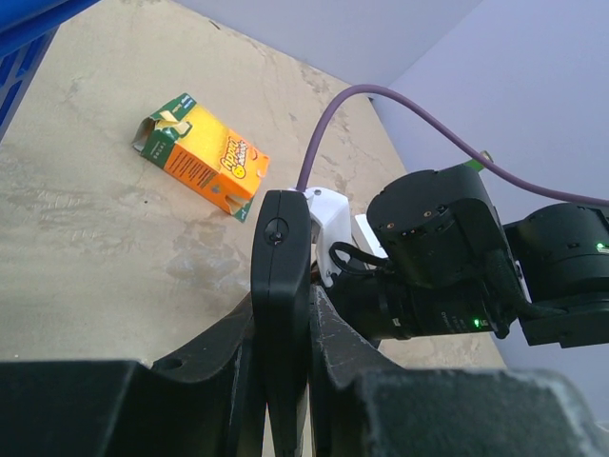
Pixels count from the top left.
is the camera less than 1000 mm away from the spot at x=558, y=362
Yes.
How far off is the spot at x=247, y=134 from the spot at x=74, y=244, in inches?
11.2 in.
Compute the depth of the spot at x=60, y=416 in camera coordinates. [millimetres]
29 mm.
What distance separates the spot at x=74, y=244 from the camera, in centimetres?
29.1 cm.
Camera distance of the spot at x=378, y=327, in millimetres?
279 mm.
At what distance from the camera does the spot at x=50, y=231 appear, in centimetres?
28.4 cm.
